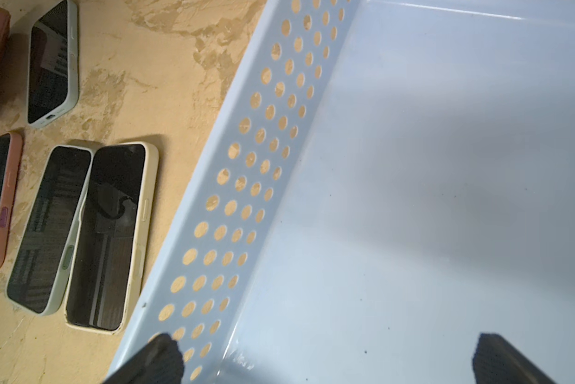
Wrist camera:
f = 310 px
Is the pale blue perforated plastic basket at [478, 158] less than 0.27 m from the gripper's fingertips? yes
